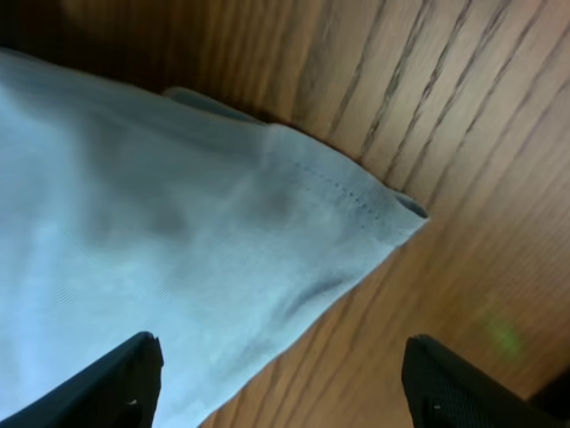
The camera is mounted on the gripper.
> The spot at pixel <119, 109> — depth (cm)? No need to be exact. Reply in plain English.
Depth: 10 cm.
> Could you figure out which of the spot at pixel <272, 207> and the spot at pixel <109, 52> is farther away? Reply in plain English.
The spot at pixel <272, 207> is farther.
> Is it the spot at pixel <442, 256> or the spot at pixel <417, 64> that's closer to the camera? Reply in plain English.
The spot at pixel <417, 64> is in front.
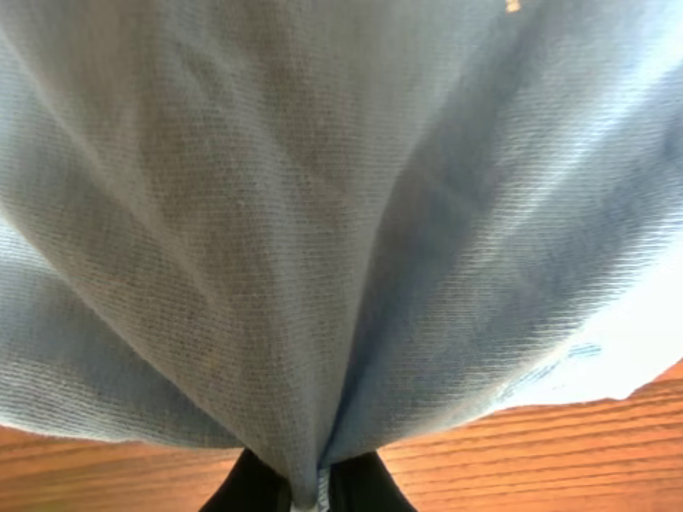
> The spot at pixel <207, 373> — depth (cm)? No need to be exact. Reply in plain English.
Depth: 9 cm.
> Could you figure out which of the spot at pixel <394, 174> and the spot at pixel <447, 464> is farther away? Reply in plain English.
The spot at pixel <447, 464> is farther.
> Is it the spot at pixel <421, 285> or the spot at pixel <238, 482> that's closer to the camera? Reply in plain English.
The spot at pixel <238, 482> is in front.
